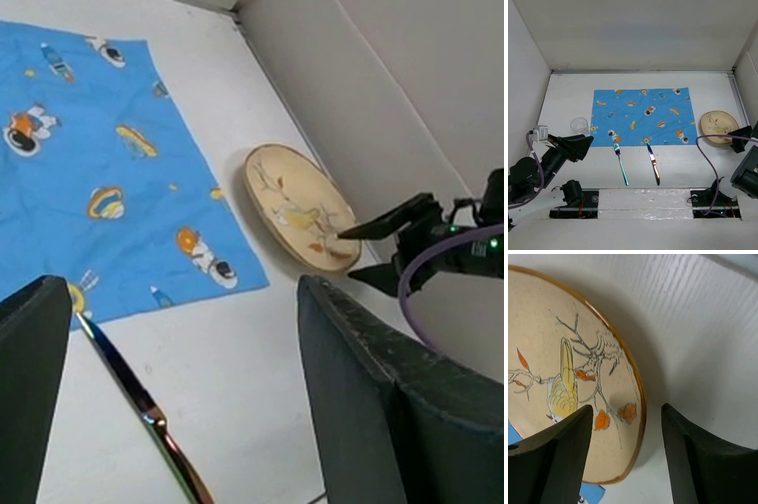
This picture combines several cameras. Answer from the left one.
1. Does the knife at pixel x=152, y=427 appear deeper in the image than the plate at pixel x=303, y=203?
No.
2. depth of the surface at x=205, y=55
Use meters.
0.936m.
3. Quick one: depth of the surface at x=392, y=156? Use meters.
0.972m.
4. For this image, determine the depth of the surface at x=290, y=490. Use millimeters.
597mm.
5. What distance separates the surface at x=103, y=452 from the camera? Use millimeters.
489mm.
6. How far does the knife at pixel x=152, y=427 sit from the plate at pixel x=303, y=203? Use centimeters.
41.6cm.
